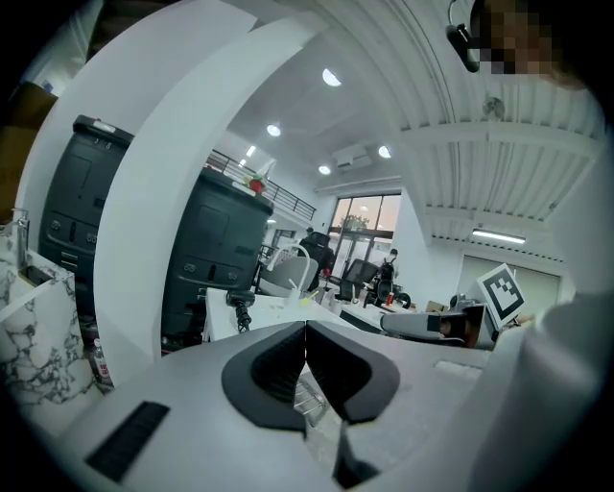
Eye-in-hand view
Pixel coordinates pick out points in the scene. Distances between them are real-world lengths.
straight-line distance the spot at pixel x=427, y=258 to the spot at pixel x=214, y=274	5.27 meters
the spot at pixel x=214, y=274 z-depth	0.69 meters
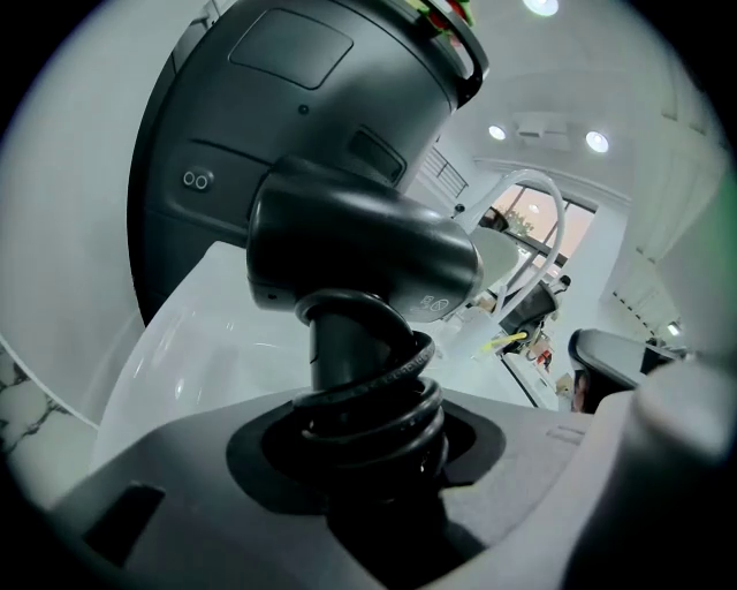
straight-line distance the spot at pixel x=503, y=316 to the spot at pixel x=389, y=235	0.35 meters
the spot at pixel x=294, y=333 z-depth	0.17 meters
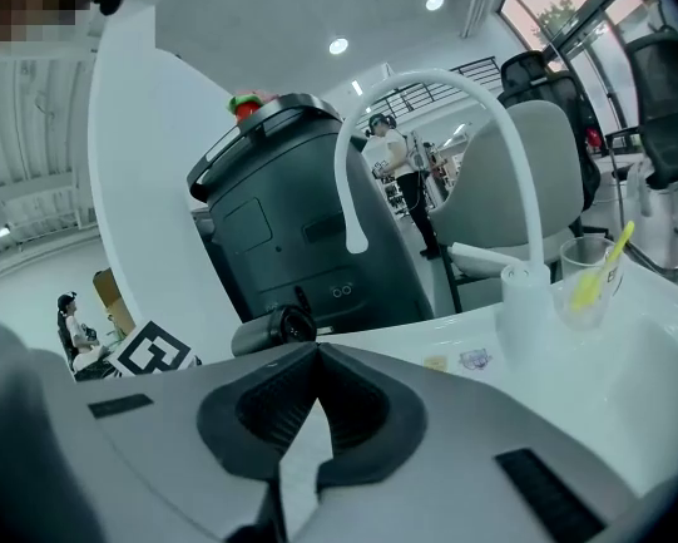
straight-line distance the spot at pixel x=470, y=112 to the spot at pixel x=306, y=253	6.73 meters
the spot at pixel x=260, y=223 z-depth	0.47 meters
